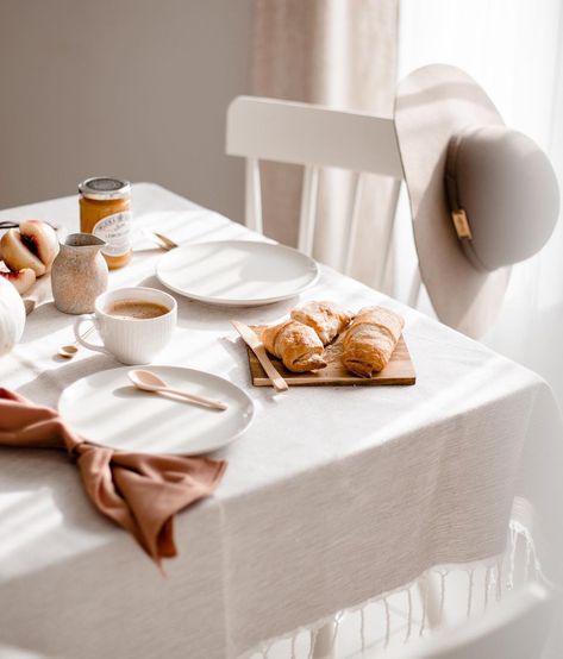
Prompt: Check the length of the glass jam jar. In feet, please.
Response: 0.4 feet

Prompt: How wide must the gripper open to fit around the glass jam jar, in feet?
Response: 0.2 feet

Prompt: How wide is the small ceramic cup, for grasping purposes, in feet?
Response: 0.3 feet

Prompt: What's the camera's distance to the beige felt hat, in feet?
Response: 6.7 feet

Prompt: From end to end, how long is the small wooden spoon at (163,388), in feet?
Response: 0.4 feet

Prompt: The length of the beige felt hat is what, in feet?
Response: 1.2 feet

